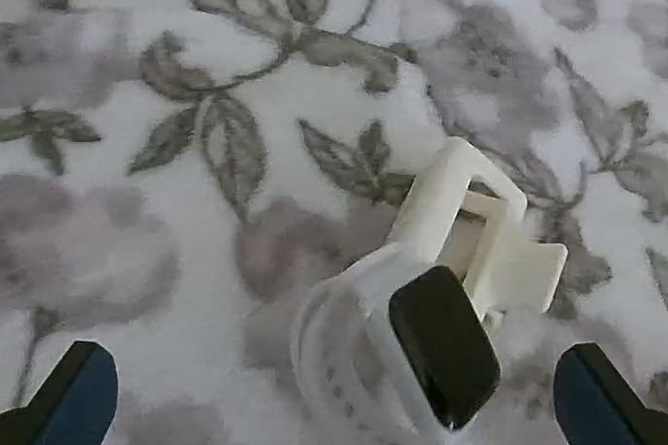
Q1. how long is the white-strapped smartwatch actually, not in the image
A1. 0.091 m

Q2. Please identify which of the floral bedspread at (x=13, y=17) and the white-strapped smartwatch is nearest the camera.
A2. the white-strapped smartwatch

